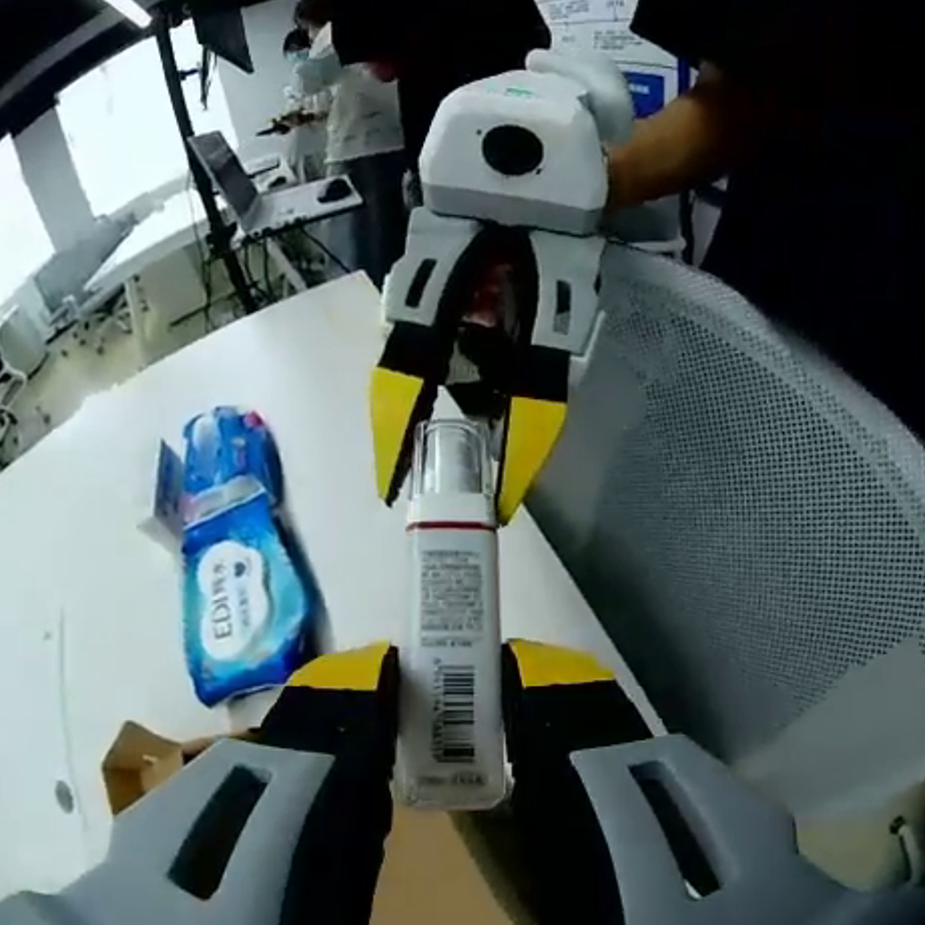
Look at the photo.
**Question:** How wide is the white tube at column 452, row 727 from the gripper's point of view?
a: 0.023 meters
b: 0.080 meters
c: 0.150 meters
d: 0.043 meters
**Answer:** a

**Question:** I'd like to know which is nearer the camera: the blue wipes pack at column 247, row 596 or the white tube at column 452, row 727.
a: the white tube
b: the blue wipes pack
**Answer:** a

